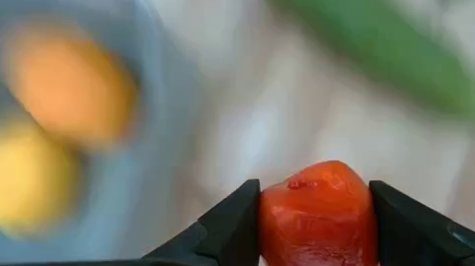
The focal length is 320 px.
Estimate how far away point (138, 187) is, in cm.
21.8
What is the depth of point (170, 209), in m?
0.22
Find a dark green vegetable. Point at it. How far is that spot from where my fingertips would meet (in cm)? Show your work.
Where the fingertips would meet: at (316, 198), depth ~ 11.0 cm
Dark green vegetable: at (355, 17), depth ~ 17.8 cm
Forward = object depth - fingertip depth = 17.8 - 11.0 = 6.8 cm
Right of the fingertips ~ 2.8 cm
Down from the fingertips ~ -8.9 cm
Straight-line distance = sqrt(forward**2 + right**2 + down**2) = sqrt(6.8**2 + 2.8**2 + (-8.9)**2) = 11.5 cm
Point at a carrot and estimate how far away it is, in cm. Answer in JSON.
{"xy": [317, 218], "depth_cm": 8.8}
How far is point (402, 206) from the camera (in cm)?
8.4
